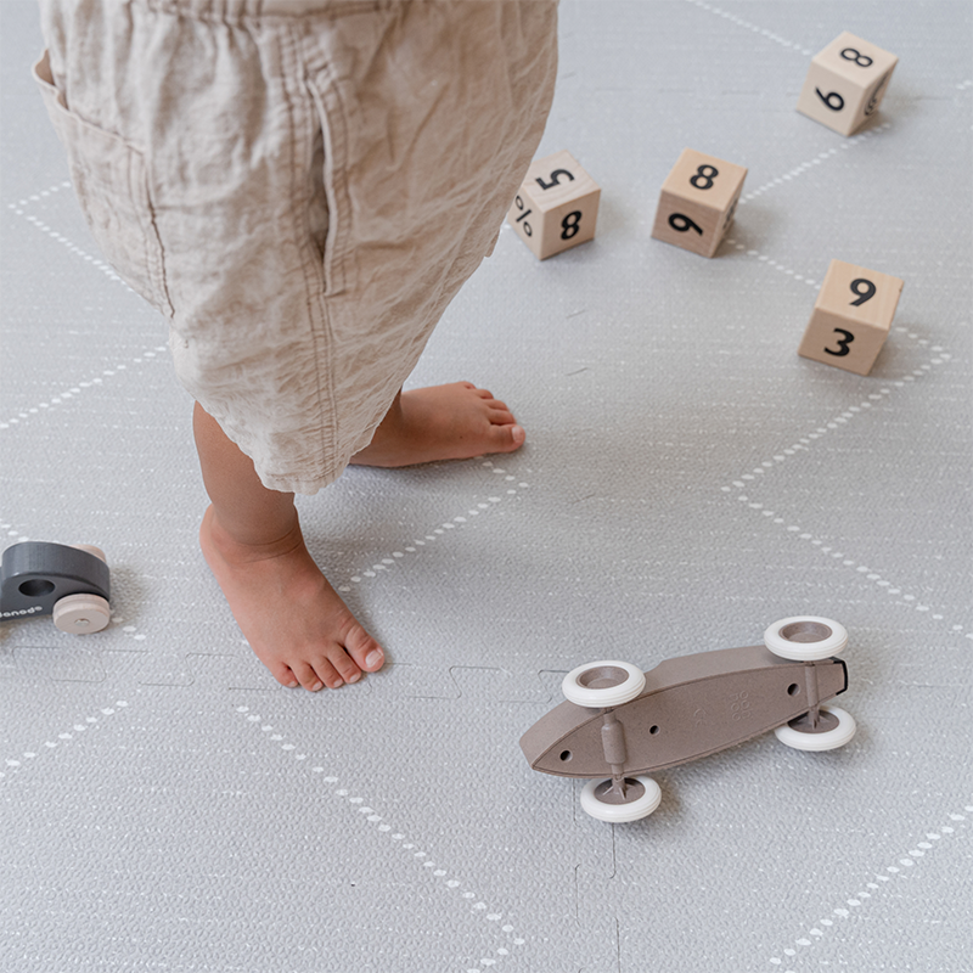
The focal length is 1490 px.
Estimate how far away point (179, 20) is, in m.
0.544
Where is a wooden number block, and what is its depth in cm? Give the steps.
Location: (850, 318)
Edges: (828, 364), (873, 270)
Size in the image = sqrt((873 - 828)^2 + (364 - 270)^2) = 104 px
Physical size: about 6.5 cm
Distance = focal length * physical size / size in the image = 1490 * 6.5 / 104 = 93.1 cm
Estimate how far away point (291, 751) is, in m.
0.800
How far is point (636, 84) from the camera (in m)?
1.104
